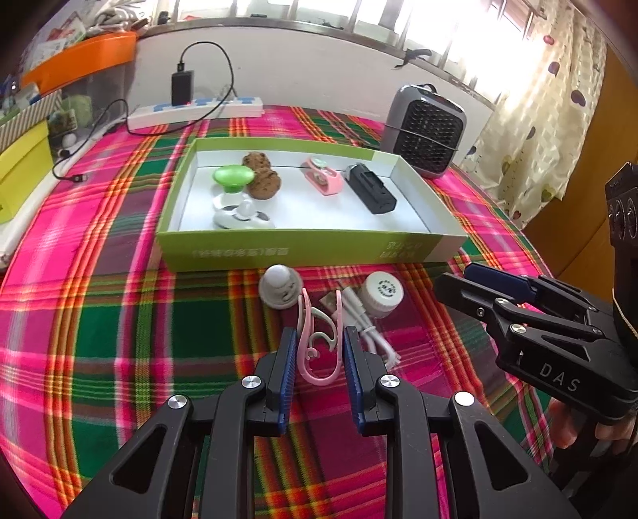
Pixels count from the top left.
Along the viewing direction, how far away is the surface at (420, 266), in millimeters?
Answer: Approx. 202 mm.
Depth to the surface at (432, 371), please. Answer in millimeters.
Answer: Approx. 141 mm.
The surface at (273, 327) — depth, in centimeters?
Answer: Approx. 13.8 cm.
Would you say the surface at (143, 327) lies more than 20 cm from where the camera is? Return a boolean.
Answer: False
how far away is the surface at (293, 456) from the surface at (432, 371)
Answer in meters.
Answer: Approx. 0.102 m.
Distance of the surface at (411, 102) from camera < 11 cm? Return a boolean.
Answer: False
